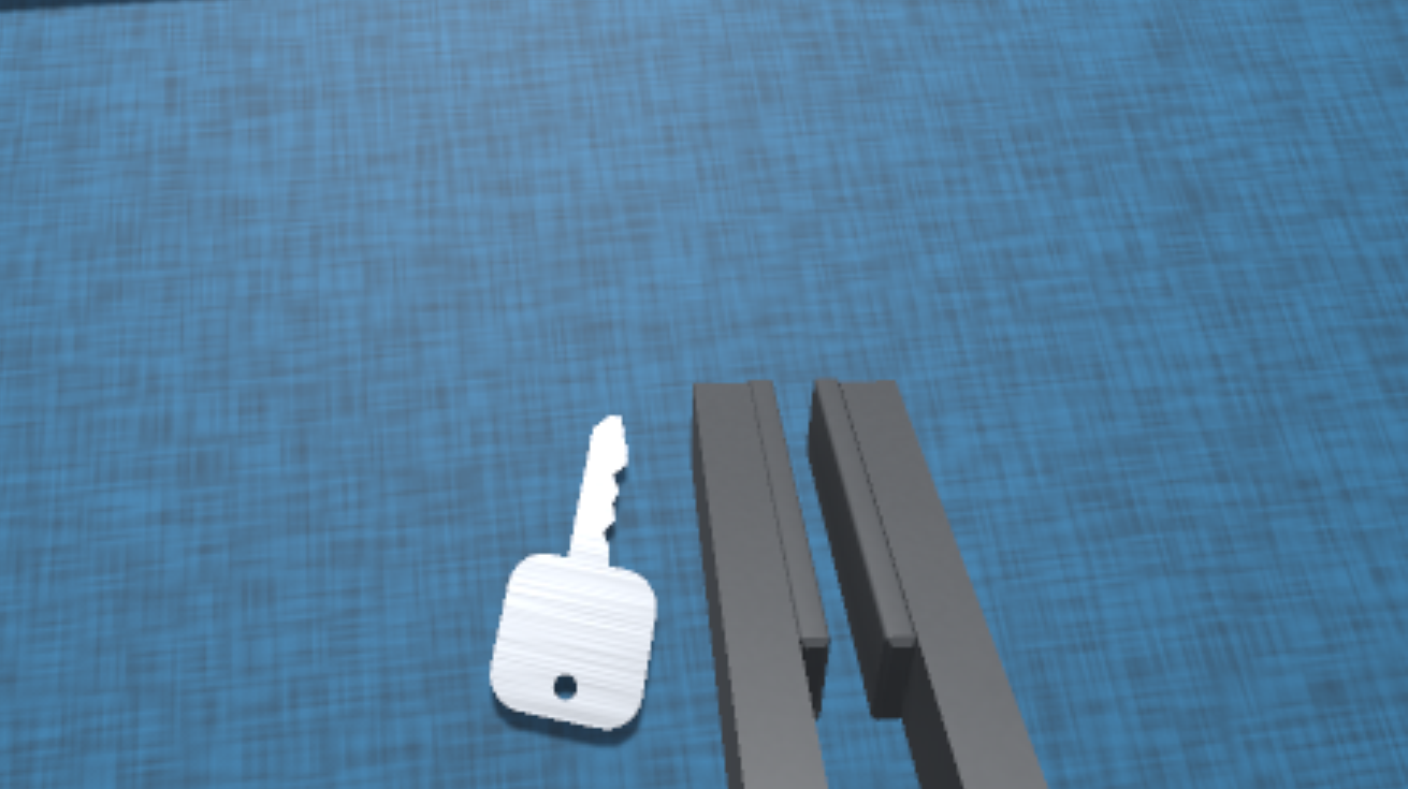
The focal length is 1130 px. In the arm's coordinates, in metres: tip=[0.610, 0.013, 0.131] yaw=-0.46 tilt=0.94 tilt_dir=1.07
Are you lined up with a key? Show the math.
Key: at (578, 613)
Where the gripper would land if lowered straight down: (672, 551)
Gap right in the image ≈ -0.017 m
Gap up in the image ≈ -0.011 m
Image right, in the arm's axes = (cos(yaw), sin(yaw)) = (cos(-0.46), sin(-0.46)) = (0.896, -0.444)
Image up, in the arm's axes = (-sin(yaw), cos(yaw)) = (0.444, 0.896)
Move = gap right · image right + gap up · image up = -0.017 · (0.896, -0.444) + (-0.011) · (0.444, 0.896) = (-0.020, -0.002) m
Target = tip + move = (0.610, 0.013) + (-0.020, -0.002) = (0.590, 0.011) m
Distance to move = √((-0.020)² + (-0.002)²) = 0.02010 m
Lined up (within 0.02 m)? 0.02010 ≥ 0.02, so no
